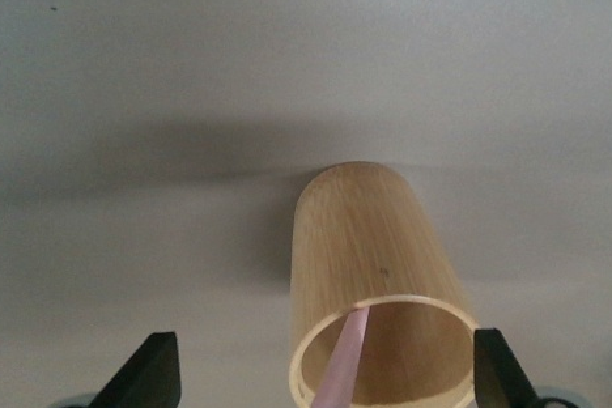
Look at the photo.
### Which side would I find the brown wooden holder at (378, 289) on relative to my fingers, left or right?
From what I can see, right.

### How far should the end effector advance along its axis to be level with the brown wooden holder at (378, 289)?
The brown wooden holder at (378, 289): 0.033 metres.

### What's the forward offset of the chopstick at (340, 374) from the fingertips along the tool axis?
Roughly 0.014 metres.

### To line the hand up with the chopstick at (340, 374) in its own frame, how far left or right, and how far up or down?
It's 0.003 metres to the right and 0.021 metres down.

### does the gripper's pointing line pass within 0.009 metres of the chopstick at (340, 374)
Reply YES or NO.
NO

